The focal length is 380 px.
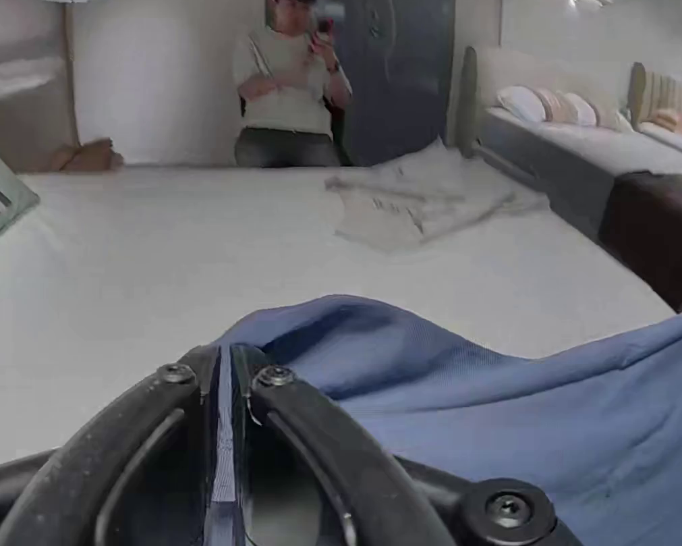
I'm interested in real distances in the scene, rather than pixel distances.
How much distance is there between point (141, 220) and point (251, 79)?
96.2 cm

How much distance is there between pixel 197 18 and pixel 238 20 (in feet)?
0.866

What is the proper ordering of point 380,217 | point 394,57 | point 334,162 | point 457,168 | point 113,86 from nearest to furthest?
point 380,217 < point 457,168 < point 334,162 < point 113,86 < point 394,57

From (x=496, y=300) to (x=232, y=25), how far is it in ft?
7.427

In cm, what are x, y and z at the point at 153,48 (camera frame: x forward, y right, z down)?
(189.2, -112.7, -139.6)

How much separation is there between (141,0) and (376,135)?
6.241 feet

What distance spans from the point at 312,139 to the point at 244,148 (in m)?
0.256

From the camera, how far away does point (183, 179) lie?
95.3cm

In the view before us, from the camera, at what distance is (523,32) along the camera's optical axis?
2563 millimetres

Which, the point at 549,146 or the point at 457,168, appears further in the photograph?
the point at 549,146

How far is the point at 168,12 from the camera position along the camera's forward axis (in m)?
1.803

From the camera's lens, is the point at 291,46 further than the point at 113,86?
No

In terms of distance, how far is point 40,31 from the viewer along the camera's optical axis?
1338mm

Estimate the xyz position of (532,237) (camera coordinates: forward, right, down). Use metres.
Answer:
(0.879, 0.469, -0.064)

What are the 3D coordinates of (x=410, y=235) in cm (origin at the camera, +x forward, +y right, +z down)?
(81.2, 14.8, -7.4)

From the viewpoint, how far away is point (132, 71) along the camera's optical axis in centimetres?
192.1

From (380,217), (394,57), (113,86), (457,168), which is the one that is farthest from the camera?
(394,57)

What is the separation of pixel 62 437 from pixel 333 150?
124.9 centimetres

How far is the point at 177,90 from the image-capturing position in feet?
6.868

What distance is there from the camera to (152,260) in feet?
2.093

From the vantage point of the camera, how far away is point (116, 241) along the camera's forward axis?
0.664m

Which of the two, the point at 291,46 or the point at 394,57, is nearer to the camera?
the point at 291,46

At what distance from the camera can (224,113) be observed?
90.04 inches
